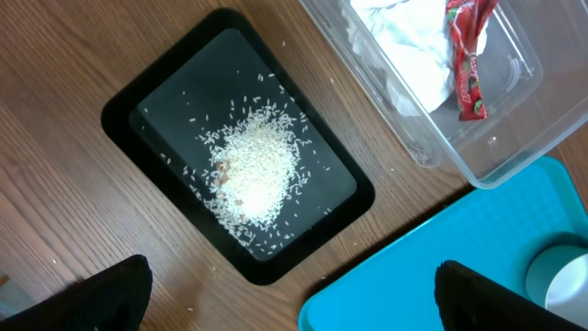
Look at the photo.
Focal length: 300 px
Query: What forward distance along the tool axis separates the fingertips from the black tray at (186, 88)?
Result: 0.277 meters
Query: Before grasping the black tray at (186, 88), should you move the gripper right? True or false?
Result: False
